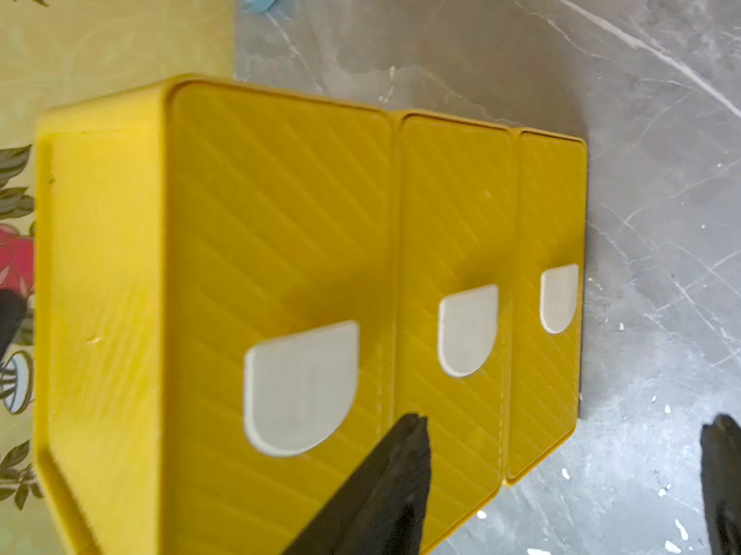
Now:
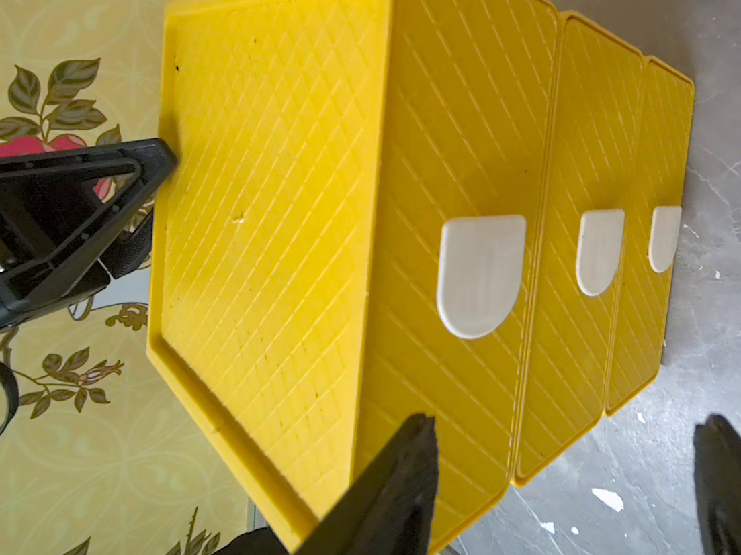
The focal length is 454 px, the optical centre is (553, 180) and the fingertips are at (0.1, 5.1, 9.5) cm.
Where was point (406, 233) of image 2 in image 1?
[209, 363]
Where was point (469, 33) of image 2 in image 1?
[273, 159]
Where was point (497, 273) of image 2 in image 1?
[323, 383]
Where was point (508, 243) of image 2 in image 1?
[334, 352]
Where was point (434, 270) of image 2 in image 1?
[242, 396]
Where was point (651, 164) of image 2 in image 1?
[538, 228]
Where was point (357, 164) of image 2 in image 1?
[158, 300]
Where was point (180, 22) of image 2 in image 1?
[51, 138]
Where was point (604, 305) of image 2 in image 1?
[490, 377]
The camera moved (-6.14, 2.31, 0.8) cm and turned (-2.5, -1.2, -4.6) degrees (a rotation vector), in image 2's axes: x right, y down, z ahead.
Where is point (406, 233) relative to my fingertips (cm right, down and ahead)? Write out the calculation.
Match in image 1: (209, 363)
Lens distortion: small
Without the rotation = (209, 363) rotated by (2.5, 1.2, 4.6) degrees = (216, 311)
Disparity in x = 216 − 406 = -190 px
Pixels from centre = 216 − 553 = -337 px
Depth = (focal length × move right − pixels from centre × move ahead) / disparity = (454 × (-6.14) − (-337) × 0.8) / (-190) = (-2787.56 − (-269.6)) / (-190) = -2517.96 / (-190) = 13.3 cm
Right of the camera ≈ -4.3 cm
Down from the camera ≈ 1.4 cm
From the fingertips = (right, down, depth) − fingertips = (-4.3, 1.4, 13.3) − (0.1, 5.1, 9.5) = (-4.4, -3.7, 3.8) cm
Is that point where the fingertips would close? no
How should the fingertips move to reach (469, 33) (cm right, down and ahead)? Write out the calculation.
Match in image 1: (273, 159)
Lens distortion: small
Without the rotation = (273, 159) rotated by (2.5, 1.2, 4.6) degrees = (288, 118)
Disparity in x = 288 − 469 = -181 px
Pixels from centre = 288 − 553 = -265 px
Depth = (focal length × move right − pixels from centre × move ahead) / disparity = (454 × (-6.14) − (-265) × 0.8) / (-181) = (-2787.56 − (-212)) / (-181) = -2575.56 / (-181) = 14.2 cm
Right of the camera ≈ -2.6 cm
Down from the camera ≈ -4.3 cm
From the fingertips = (right, down, depth) − fingertips = (-2.6, -4.3, 14.2) − (0.1, 5.1, 9.5) = (-2.7, -9.4, 4.7) cm
Is that point where the fingertips would close? no
